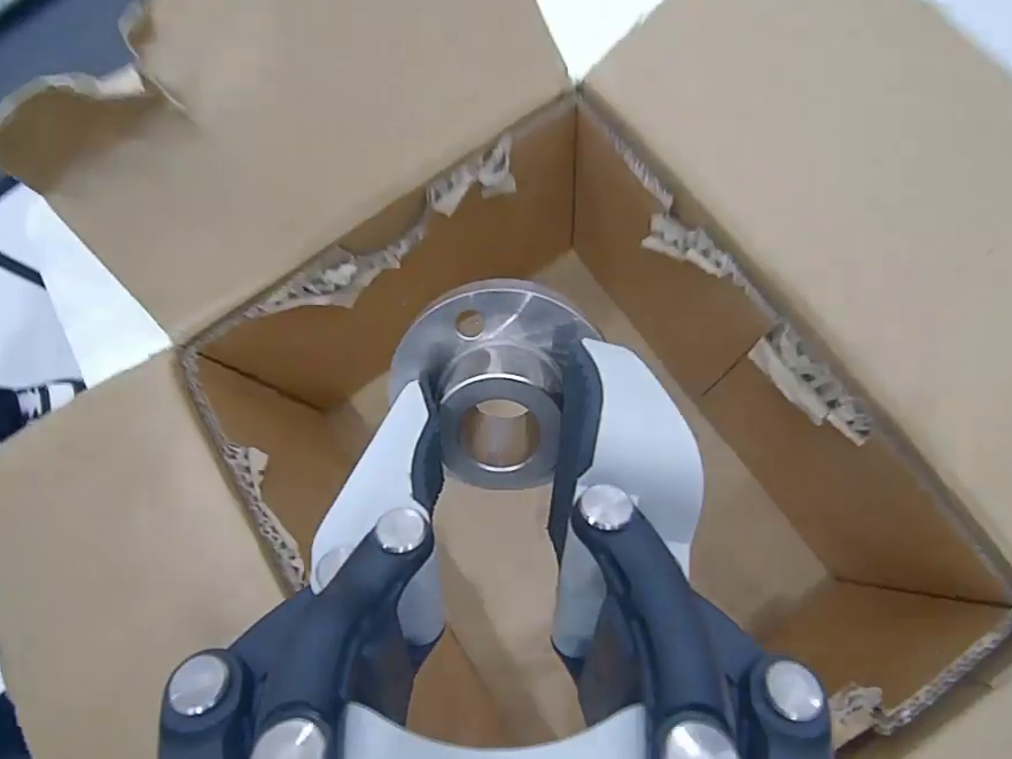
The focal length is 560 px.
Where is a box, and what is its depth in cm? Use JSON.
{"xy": [833, 133], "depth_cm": 24.1}
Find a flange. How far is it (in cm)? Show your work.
Pixel: (475, 322)
Opposite edges: (452, 474), (518, 281)
Size in pixels = sqrt((518 - 452)**2 + (474 - 281)**2) = 204 px
True size ~ 4.7 cm
Distance from the camera = focal length * true size / size in pixels = 560 * 4.7 / 204 = 12.9 cm
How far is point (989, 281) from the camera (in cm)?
21.7
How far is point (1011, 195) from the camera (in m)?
0.217
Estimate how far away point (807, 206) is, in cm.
24.1
